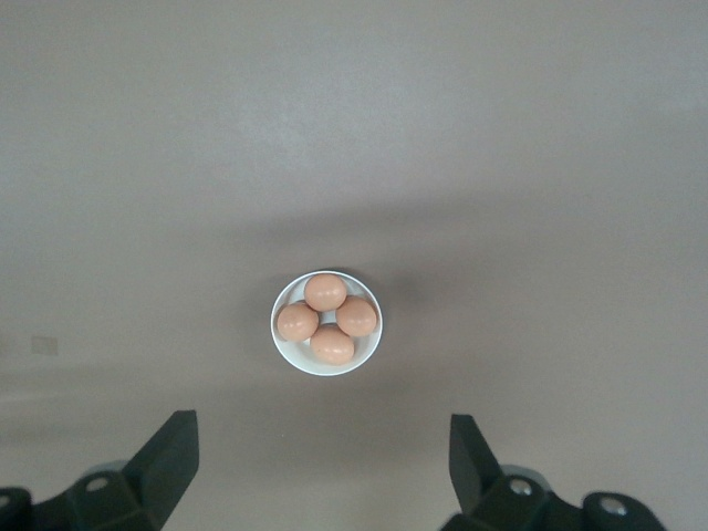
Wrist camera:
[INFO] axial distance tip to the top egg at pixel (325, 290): 0.29 m
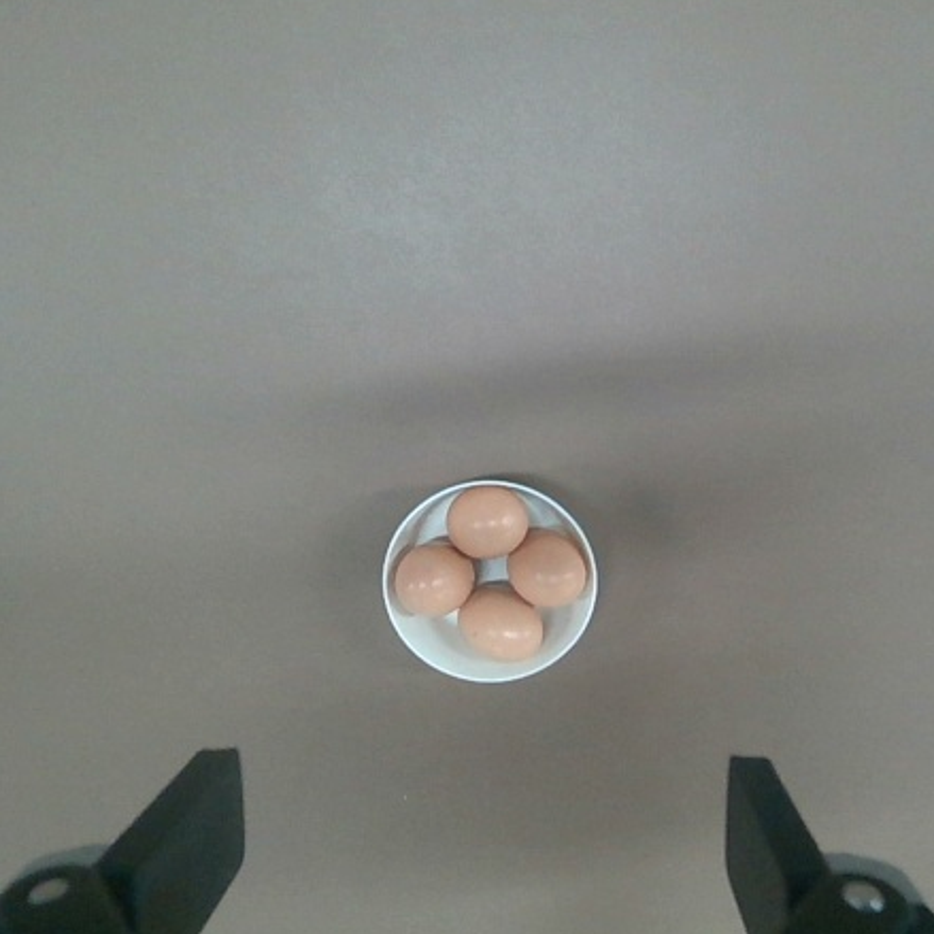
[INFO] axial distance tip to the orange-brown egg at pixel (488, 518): 0.29 m
